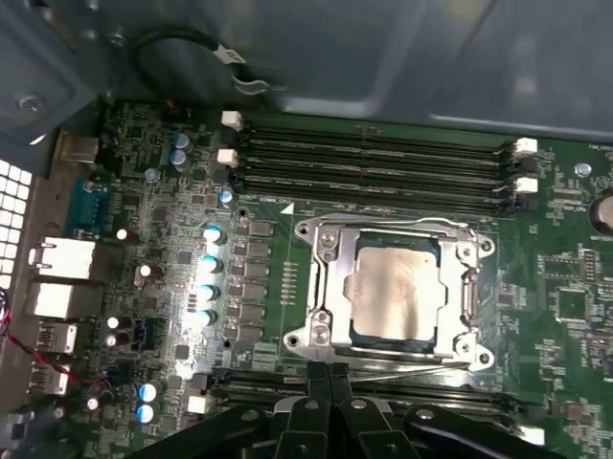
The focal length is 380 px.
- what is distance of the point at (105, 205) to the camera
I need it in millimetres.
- about 194 mm
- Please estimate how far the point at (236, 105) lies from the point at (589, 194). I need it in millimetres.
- about 194 mm
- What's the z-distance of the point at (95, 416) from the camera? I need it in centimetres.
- about 17.9 cm
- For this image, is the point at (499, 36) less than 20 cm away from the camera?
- yes
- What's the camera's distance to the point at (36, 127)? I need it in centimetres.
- about 14.6 cm
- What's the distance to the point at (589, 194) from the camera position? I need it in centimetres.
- about 20.0 cm
